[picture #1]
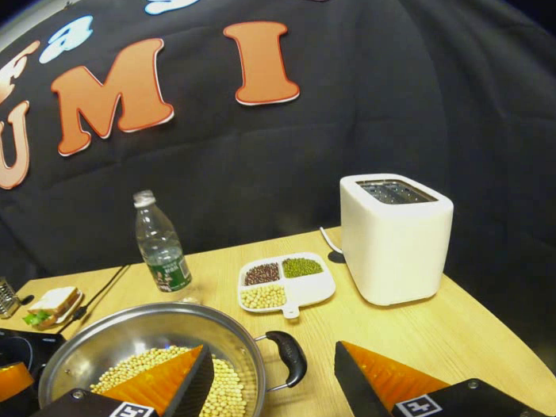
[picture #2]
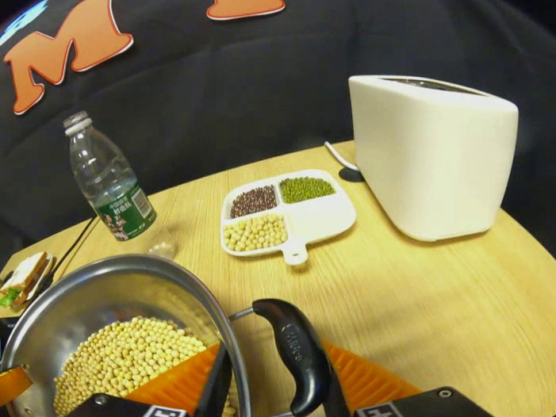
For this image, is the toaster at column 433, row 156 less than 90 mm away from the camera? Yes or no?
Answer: No.
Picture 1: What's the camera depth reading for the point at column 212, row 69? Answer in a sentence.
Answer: The camera depth at the point at column 212, row 69 is 532 mm.
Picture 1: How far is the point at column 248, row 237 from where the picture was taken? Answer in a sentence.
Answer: The z-distance from the camera to the point at column 248, row 237 is 691 mm.
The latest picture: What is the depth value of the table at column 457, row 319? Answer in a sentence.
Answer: The distance between the lens and the table at column 457, row 319 is 141 mm.
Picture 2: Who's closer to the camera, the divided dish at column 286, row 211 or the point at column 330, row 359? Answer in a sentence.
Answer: Looking at the divided dish at column 286, row 211 and the point at column 330, row 359, what sits nearer the lens is the point at column 330, row 359.
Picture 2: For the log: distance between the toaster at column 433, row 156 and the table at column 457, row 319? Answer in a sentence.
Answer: The direct distance between the toaster at column 433, row 156 and the table at column 457, row 319 works out to 138 mm.
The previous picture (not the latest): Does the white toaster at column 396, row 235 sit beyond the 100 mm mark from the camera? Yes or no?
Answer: Yes.
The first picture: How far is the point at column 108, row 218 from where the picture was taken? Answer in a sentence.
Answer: The camera sees the point at column 108, row 218 at a depth of 588 mm.
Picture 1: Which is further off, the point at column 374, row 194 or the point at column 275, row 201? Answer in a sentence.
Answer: Checking the point at column 374, row 194 against the point at column 275, row 201, the farther from the camera turns out to be the point at column 275, row 201.
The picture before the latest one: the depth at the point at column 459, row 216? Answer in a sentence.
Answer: Relative to the camera, the point at column 459, row 216 sits at a depth of 655 mm.
